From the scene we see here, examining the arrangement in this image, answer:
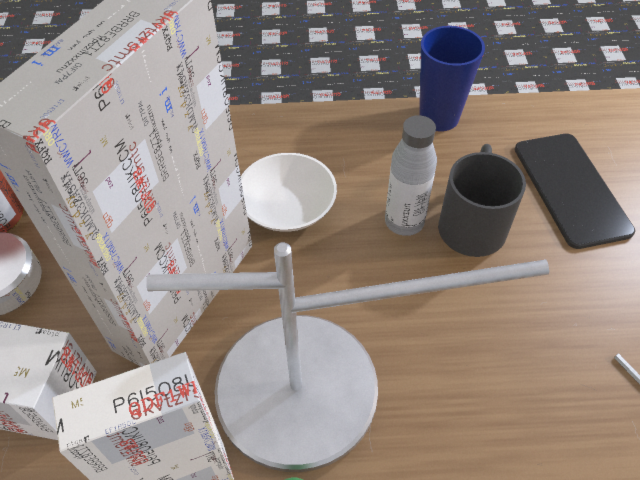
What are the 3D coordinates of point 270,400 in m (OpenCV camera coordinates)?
(-0.044, 0.142, 0.562)

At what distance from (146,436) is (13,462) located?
226 mm

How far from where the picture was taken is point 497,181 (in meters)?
0.666

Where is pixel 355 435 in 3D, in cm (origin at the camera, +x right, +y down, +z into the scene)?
(3.0, 16.7, 54.3)

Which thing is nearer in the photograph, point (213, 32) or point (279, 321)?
point (213, 32)

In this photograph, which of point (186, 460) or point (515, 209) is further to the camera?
point (515, 209)

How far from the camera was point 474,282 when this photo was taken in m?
0.437

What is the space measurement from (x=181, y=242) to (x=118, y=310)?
7.7 centimetres

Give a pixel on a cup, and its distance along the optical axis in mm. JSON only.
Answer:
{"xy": [448, 78], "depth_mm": 701}

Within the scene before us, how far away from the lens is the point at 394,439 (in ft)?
1.818

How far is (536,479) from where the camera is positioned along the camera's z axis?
0.533m

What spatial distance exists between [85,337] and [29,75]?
312 mm

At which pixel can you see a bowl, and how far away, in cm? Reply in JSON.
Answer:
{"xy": [288, 191], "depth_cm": 71.8}

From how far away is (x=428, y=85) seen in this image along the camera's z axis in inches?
28.56

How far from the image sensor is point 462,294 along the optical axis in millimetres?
640

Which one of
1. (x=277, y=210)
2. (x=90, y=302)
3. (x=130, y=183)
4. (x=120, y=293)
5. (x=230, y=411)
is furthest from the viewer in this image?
(x=277, y=210)

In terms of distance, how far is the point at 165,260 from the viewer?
0.523 metres

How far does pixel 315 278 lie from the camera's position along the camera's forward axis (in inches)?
25.73

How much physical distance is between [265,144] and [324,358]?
0.298 m
